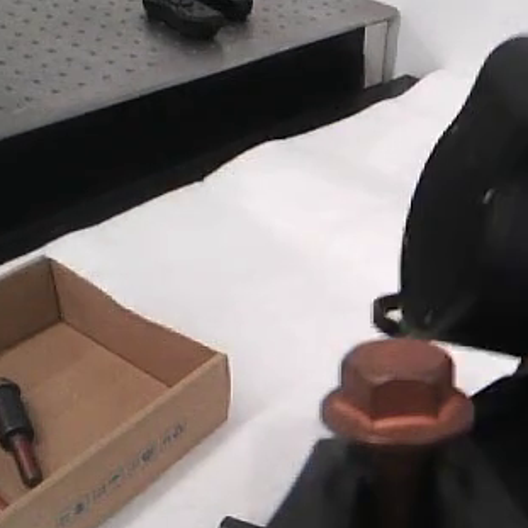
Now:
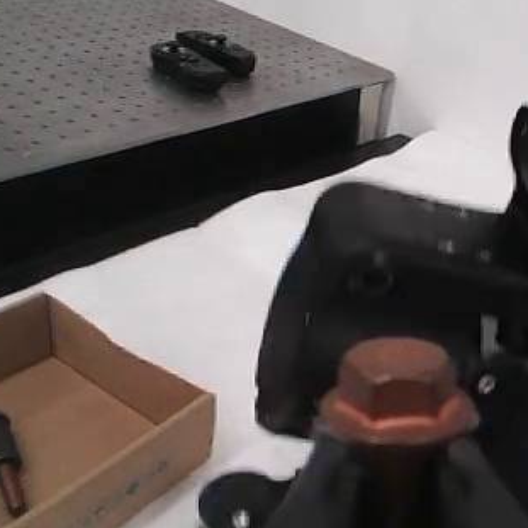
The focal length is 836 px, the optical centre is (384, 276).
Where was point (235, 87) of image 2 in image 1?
[232, 31]
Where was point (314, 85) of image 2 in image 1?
[315, 26]
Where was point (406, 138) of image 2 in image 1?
[413, 79]
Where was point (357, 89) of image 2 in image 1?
[360, 28]
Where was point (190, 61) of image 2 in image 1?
[184, 6]
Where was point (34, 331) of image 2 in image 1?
[40, 297]
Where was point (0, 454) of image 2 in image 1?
[12, 424]
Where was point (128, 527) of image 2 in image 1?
[146, 493]
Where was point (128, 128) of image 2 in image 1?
[123, 80]
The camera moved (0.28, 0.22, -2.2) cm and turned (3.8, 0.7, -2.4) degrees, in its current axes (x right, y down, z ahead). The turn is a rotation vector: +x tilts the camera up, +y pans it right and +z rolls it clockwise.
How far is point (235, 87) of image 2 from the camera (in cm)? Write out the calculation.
Same point in image 1: (232, 31)
Lens distortion: small
Without the rotation = (232, 31) rotated by (-3.8, -0.7, 2.4) degrees = (233, 83)
Parallax in y = 83 - 87 = -4 px, too small to triangulate
Estimated depth ≈ 89.3 cm
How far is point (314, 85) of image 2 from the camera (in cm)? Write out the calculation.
Same point in image 1: (315, 26)
Lens distortion: small
Without the rotation = (315, 26) rotated by (-3.8, -0.7, 2.4) degrees = (315, 82)
Parallax in y = 82 - 85 = -3 px, too small to triangulate
Estimated depth ≈ 93.8 cm
